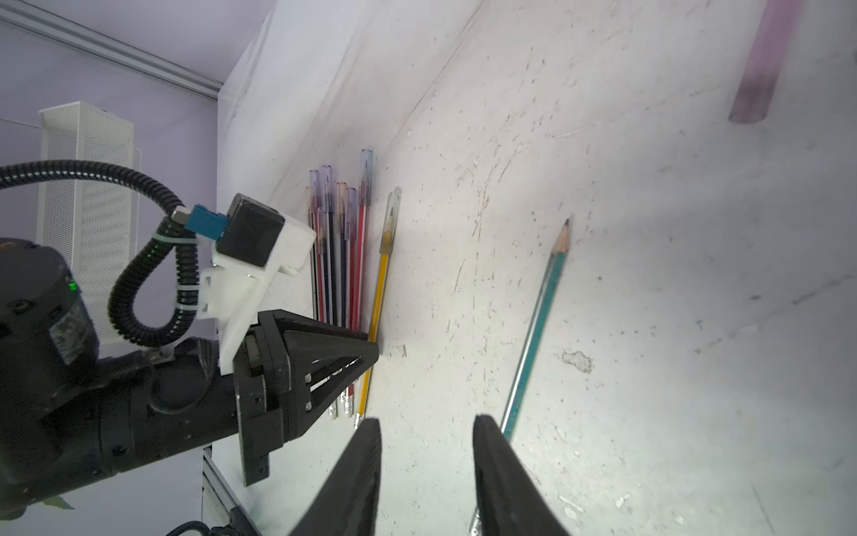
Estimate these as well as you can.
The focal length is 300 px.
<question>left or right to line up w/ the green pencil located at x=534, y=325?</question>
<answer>right</answer>
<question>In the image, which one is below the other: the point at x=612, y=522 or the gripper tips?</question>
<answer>the point at x=612, y=522</answer>
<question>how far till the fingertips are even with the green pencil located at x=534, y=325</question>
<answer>71mm</answer>
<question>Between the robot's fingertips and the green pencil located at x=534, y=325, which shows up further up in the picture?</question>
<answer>the green pencil located at x=534, y=325</answer>
